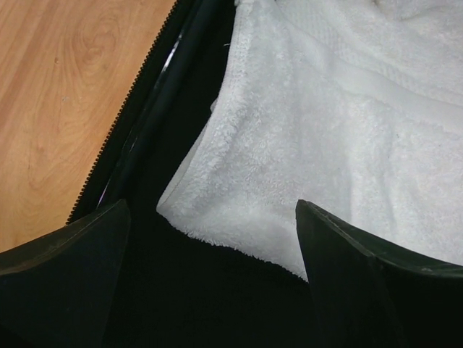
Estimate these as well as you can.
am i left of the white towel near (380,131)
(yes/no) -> yes
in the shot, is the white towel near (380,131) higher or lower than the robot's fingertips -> higher
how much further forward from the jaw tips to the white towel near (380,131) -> 69 mm
